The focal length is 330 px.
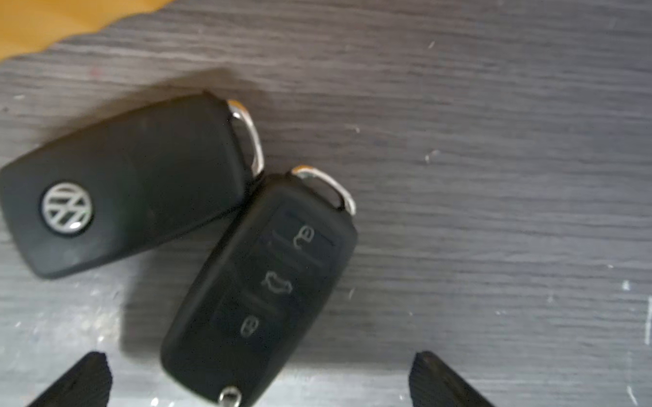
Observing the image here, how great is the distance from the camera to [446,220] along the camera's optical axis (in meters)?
0.111

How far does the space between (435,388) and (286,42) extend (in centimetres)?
9.4

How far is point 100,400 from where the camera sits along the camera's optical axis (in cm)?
8.3

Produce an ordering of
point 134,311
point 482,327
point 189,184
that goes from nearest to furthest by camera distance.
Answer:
point 189,184 < point 134,311 < point 482,327

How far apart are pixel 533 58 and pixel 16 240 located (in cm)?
15.1

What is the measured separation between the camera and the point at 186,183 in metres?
0.076

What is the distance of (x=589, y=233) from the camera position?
4.78 inches

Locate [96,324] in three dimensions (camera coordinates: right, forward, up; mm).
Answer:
(-74, 96, -36)

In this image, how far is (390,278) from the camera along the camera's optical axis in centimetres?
11.1

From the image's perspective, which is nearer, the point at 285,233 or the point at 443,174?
the point at 285,233

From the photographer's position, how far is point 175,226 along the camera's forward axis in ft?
0.255

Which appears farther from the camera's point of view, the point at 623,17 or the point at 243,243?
the point at 623,17

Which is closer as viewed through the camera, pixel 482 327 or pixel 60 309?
pixel 60 309

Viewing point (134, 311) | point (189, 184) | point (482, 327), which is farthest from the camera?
point (482, 327)

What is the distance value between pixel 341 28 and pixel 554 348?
0.121 meters

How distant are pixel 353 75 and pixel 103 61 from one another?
0.072 meters

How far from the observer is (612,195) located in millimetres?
120

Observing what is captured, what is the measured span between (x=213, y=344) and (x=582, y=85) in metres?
0.129

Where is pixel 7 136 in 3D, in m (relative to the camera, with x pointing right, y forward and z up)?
(-0.093, 0.080, 0.018)

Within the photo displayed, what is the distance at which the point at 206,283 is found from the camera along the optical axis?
0.082 meters

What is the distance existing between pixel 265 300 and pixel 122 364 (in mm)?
58

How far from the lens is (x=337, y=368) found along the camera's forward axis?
11.4 centimetres

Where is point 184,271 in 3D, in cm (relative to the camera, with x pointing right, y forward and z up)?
(-4.4, 9.7, -2.0)
